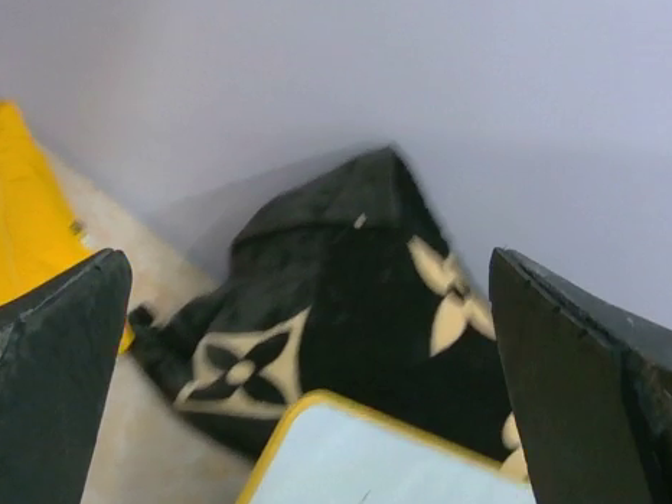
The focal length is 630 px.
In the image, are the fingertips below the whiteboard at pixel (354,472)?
No.
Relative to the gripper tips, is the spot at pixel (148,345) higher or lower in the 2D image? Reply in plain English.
In the 2D image, the spot at pixel (148,345) appears lower than the gripper tips.
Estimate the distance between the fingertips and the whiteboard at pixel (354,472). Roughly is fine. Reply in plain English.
Looks like 14 inches.
